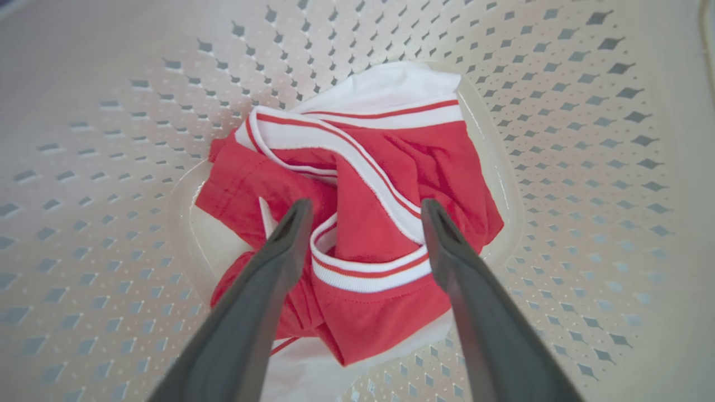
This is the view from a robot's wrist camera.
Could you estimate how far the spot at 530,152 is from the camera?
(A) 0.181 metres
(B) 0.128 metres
(A) 0.181 metres
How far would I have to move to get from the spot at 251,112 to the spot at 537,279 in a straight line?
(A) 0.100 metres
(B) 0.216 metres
(B) 0.216 metres
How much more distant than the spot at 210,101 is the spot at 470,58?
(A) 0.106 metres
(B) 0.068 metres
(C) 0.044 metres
(C) 0.044 metres
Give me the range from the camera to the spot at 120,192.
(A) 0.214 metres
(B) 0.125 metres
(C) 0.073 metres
(B) 0.125 metres
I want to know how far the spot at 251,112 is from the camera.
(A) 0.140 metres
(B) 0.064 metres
(A) 0.140 metres
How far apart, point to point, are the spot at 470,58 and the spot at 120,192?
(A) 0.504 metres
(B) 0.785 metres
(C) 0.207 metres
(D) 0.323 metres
(C) 0.207 metres
